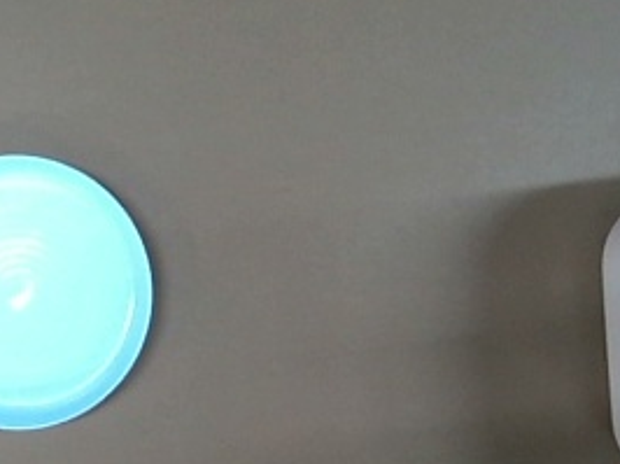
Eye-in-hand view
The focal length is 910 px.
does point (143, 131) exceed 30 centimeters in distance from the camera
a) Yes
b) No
a) Yes
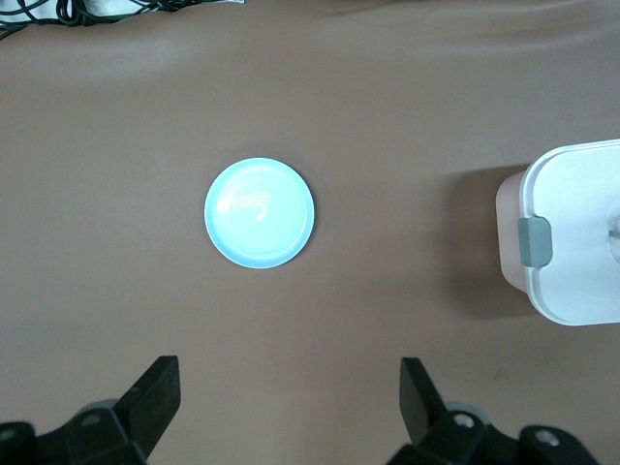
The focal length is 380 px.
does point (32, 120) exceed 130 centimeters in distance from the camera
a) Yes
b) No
b) No
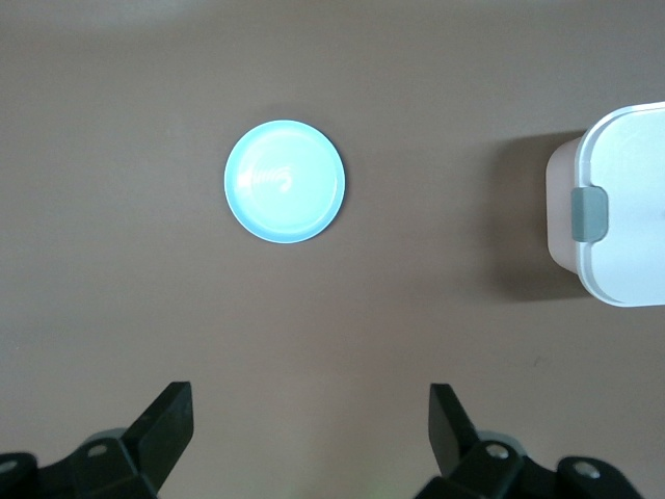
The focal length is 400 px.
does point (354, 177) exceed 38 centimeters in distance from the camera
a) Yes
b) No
a) Yes
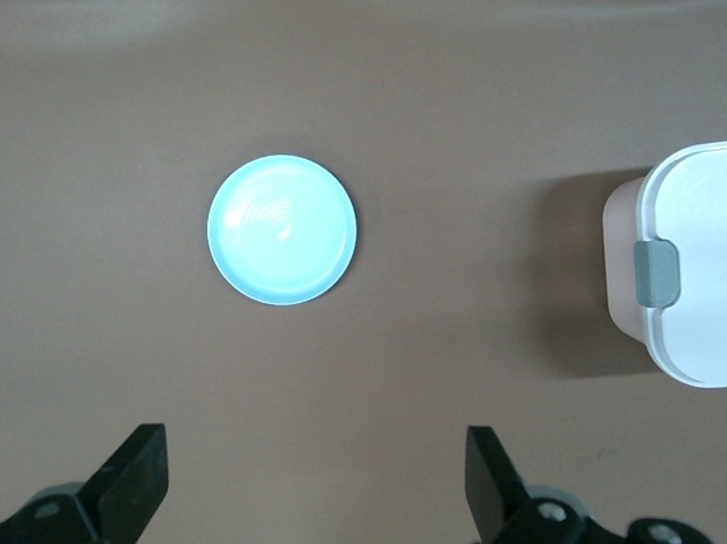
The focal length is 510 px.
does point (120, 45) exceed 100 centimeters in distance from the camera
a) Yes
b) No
b) No
